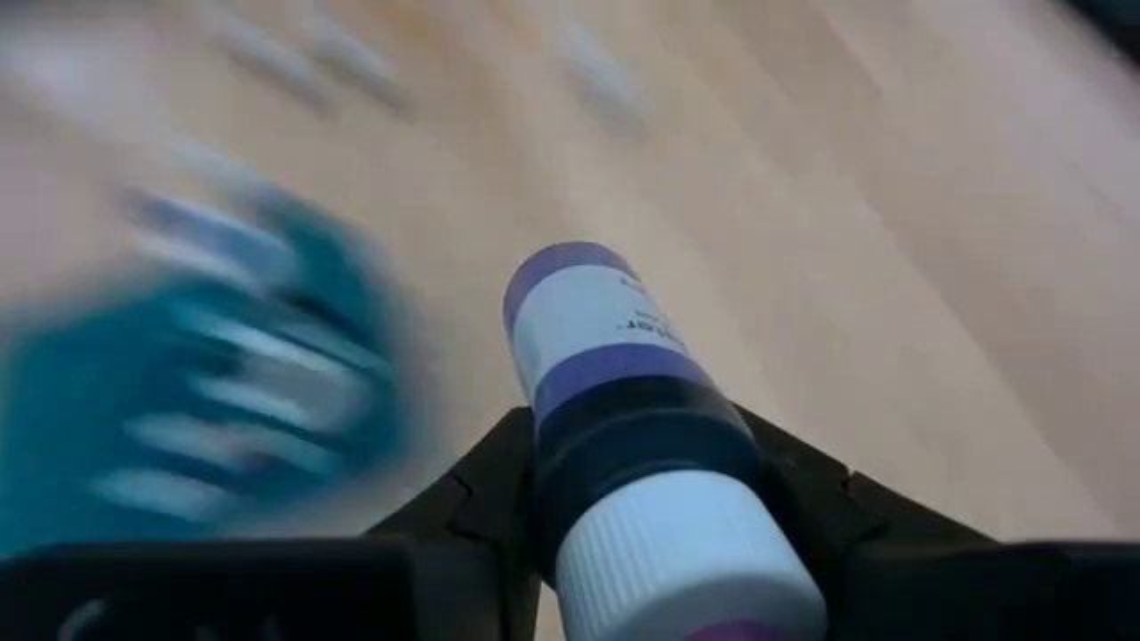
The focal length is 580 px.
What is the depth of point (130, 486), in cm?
30.2
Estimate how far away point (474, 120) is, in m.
0.36
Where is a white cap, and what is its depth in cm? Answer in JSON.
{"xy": [679, 561], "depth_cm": 6.0}
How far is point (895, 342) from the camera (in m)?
0.28
